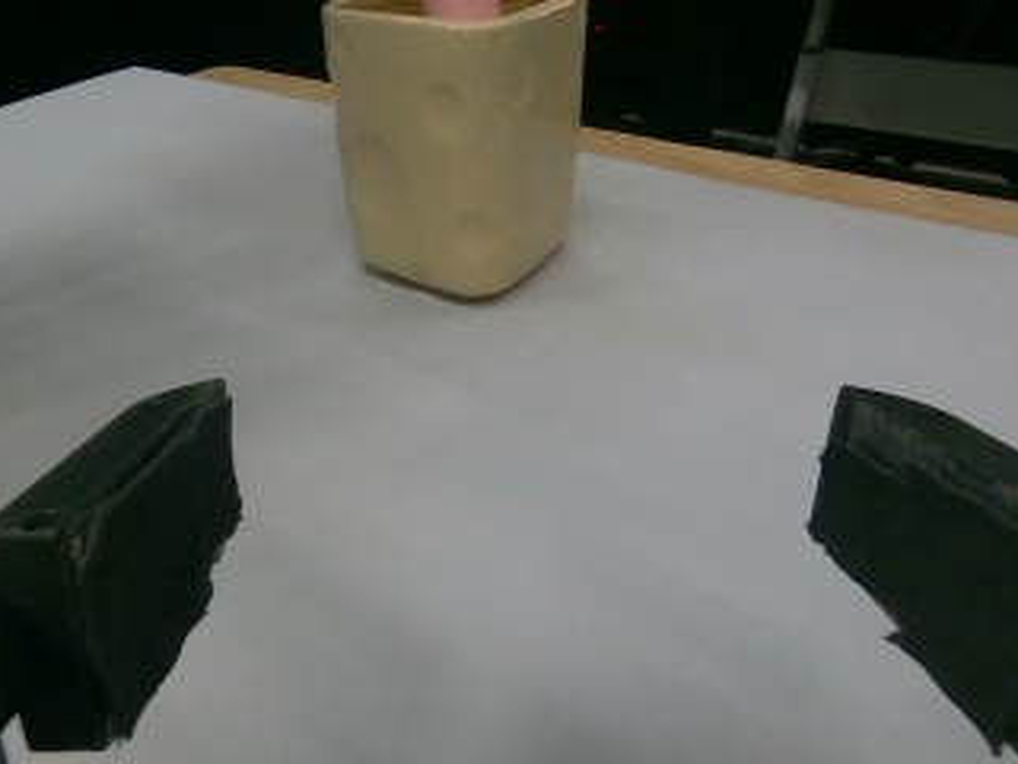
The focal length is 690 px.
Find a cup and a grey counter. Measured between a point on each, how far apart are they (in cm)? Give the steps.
Cup: pixel (456, 144), depth ≈ 24.8 cm
Grey counter: pixel (497, 447), depth ≈ 22.9 cm
Gap across the image ≈ 10.7 cm
Depth gap = 24.8 - 22.9 = 1.9 cm
Total distance = √(gap across the image² + depth gap²) = √(10.7² + 1.9²) = 10.9 cm
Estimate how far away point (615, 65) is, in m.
1.83
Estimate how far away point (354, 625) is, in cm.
18.0
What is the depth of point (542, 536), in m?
0.20
